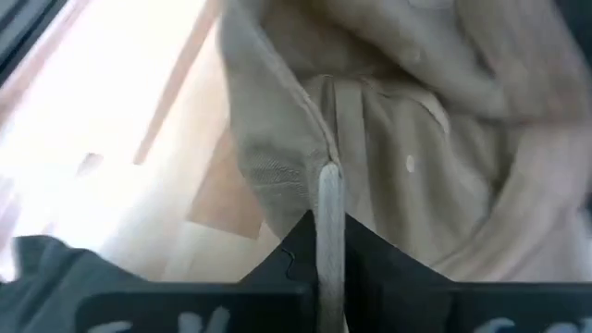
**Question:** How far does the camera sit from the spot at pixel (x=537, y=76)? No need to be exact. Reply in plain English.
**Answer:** The spot at pixel (x=537, y=76) sits about 189 mm away.

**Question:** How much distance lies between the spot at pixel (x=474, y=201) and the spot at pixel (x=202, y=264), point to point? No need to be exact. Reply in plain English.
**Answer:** The distance is about 162 mm.

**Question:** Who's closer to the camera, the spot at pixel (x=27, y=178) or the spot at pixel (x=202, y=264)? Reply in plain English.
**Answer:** The spot at pixel (x=202, y=264) is nearer.

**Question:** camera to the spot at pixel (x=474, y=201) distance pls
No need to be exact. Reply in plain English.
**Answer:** 175 mm.

